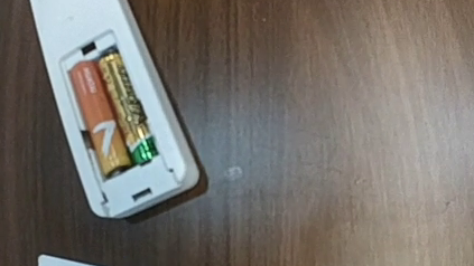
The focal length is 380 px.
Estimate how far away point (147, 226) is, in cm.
13.7
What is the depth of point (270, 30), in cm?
13.3
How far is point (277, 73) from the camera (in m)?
0.13
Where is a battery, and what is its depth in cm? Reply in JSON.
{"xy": [113, 160], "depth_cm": 12.1}
